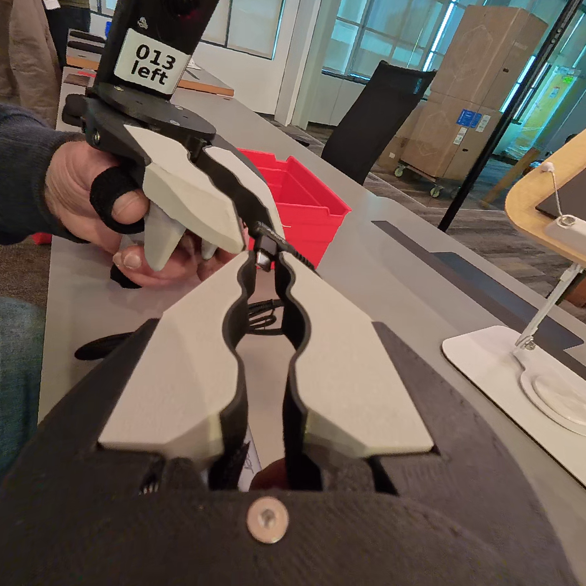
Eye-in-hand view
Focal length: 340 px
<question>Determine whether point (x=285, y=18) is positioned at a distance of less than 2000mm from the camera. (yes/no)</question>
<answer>No</answer>
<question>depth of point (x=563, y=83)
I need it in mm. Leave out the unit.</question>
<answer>4427</answer>
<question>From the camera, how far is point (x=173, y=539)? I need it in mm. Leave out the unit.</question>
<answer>47</answer>
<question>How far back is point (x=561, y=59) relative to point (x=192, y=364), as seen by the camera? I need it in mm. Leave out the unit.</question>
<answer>4398</answer>
